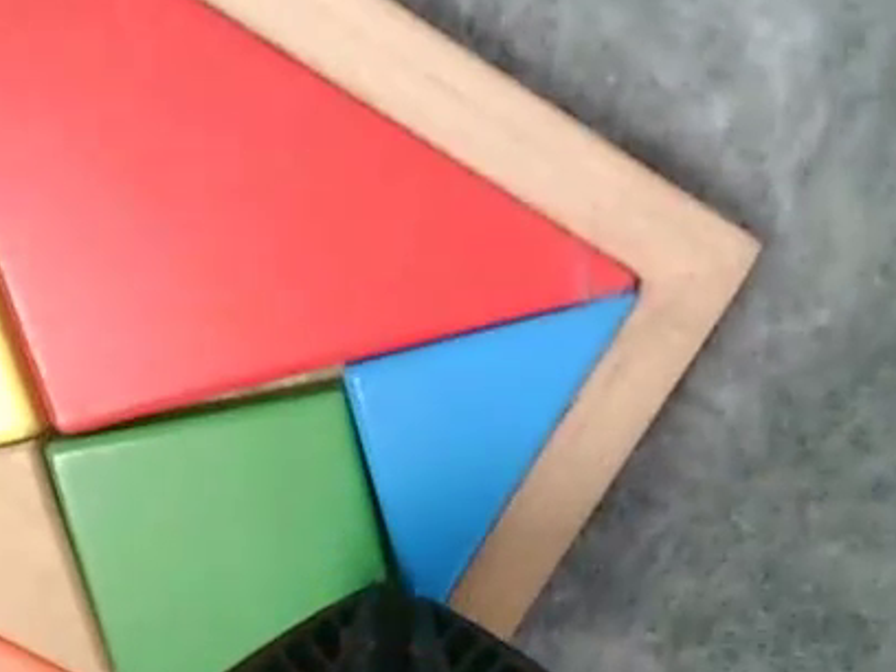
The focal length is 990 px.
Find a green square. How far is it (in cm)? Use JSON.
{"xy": [222, 521], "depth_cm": 12.1}
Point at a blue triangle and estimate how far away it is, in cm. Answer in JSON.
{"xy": [457, 416], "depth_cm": 11.9}
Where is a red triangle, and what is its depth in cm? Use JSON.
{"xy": [209, 225], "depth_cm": 11.3}
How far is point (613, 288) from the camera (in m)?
0.12
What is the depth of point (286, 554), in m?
0.12
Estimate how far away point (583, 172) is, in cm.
11.2
